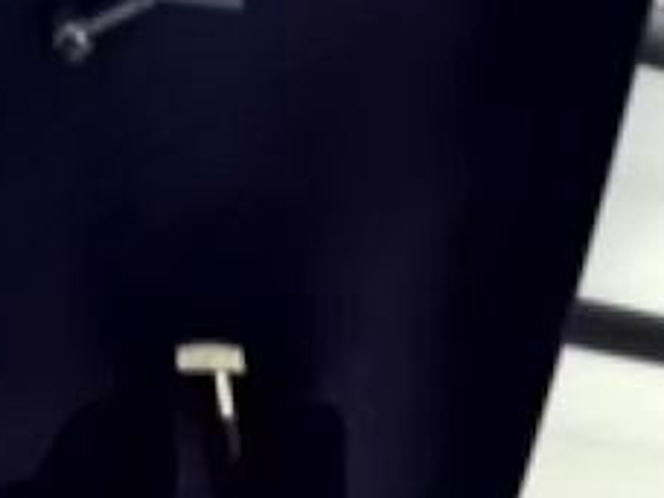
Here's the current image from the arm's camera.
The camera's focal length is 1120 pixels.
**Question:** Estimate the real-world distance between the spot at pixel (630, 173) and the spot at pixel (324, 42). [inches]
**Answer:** roughly 2.0 inches

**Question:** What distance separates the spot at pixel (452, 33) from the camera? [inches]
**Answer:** roughly 6.0 inches

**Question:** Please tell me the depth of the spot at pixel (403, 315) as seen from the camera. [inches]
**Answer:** roughly 6.9 inches

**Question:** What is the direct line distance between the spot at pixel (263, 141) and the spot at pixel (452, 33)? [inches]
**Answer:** roughly 1.3 inches

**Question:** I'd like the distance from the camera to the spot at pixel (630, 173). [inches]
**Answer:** roughly 6.5 inches

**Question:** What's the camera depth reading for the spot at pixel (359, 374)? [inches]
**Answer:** roughly 7.1 inches

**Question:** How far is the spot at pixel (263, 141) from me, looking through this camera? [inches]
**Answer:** roughly 6.4 inches

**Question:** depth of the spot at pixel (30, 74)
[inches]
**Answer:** roughly 6.3 inches

